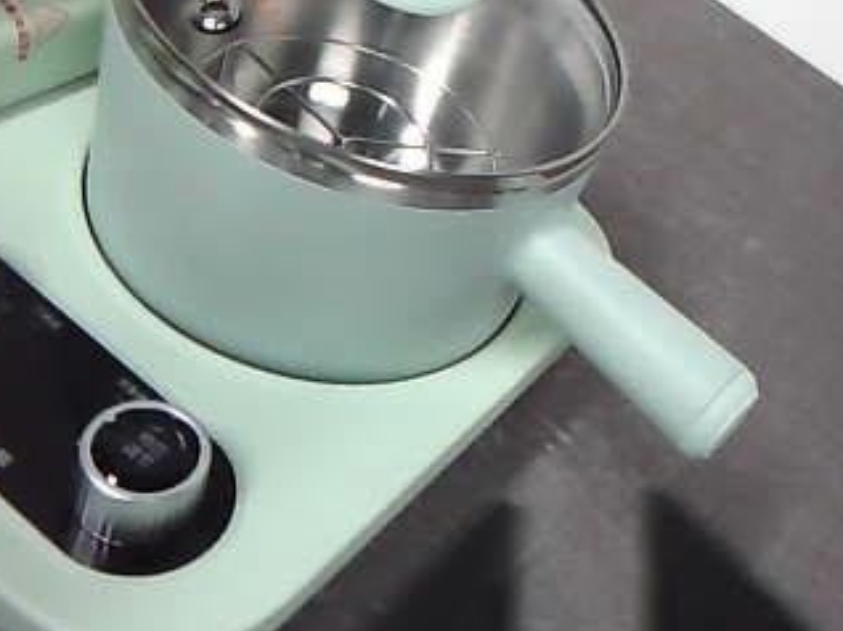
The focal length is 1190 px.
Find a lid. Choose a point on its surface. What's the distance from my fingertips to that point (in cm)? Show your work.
Where the fingertips would meet: at (587, 537), depth ≈ 12.3 cm
Lid: at (372, 30), depth ≈ 40.5 cm
Forward = object depth - fingertip depth = 40.5 - 12.3 = 28.2 cm
Right of the fingertips ≈ -7.1 cm
Down from the fingertips ≈ -10.4 cm
Total distance = √(forward² + right² + down²) = √(28.2² + (-7.1)² + (-10.4)²) = 30.9 cm
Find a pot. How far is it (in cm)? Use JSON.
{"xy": [359, 88], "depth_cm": 40.7}
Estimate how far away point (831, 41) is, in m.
0.748
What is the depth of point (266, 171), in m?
0.313
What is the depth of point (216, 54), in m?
0.384
